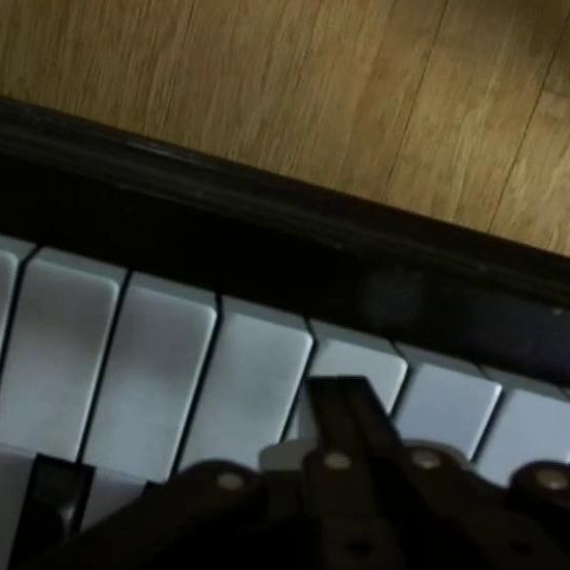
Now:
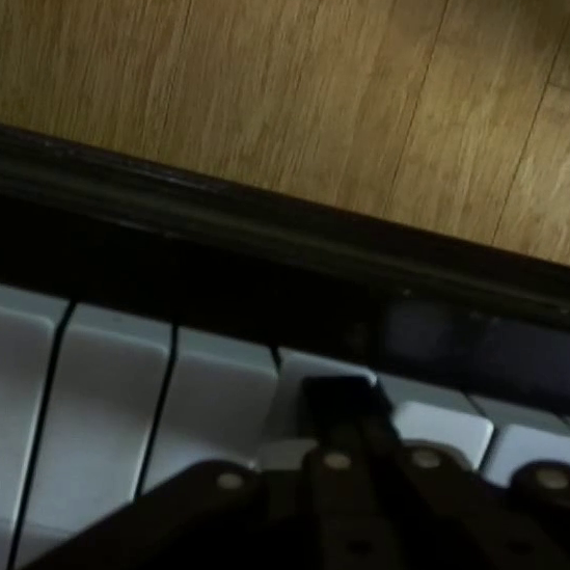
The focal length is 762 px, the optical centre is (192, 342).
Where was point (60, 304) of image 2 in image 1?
[30, 246]
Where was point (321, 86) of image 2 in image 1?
[320, 85]
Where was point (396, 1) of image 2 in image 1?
[395, 4]
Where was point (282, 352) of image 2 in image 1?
[229, 300]
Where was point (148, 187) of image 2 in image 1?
[114, 148]
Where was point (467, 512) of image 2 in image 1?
on the gripper
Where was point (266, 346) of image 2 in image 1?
[214, 292]
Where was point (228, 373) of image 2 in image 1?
[171, 309]
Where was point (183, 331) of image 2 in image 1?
[139, 276]
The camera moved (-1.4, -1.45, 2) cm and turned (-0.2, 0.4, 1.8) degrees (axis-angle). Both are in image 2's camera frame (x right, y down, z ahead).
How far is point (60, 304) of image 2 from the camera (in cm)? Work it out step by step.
Match in image 1: (30, 246)
Lens distortion: small
With the camera's turn undone = (30, 246) rotated by (0.2, -0.4, -1.8) degrees = (21, 248)
Shift in y = 248 - 304 = -56 px
Pixels from centre = 248 - 342 = -94 px
Depth = (focal length * move down - pixels from centre * move ahead) / shift = (762 * (-1.45) - (-94) * 2) / (-56) = (-1104.9 - (-188)) / (-56) = -916.9 / (-56) = 16.4 cm
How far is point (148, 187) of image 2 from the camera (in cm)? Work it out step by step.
Match in image 1: (114, 148)
Lens distortion: small
With the camera's turn undone = (114, 148) rotated by (0.2, -0.4, -1.8) degrees = (102, 148)
Shift in x = 102 - 148 = -46 px
Pixels from centre = 102 - 192 = -90 px
Depth = (focal length * move right - pixels from centre * move ahead) / shift = (762 * (-1.4) - (-90) * 2) / (-46) = (-1066.8 - (-180)) / (-46) = -886.8 / (-46) = 19.3 cm
